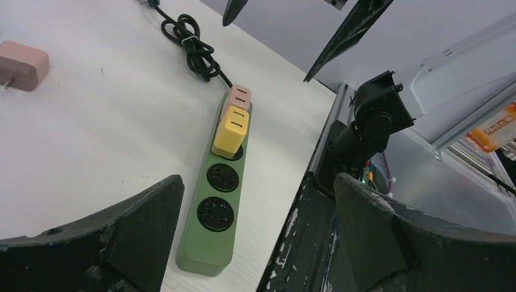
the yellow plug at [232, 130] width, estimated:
3.1 cm
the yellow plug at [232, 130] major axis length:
5.8 cm
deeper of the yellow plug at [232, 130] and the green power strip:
the yellow plug
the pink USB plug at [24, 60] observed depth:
27.2 cm
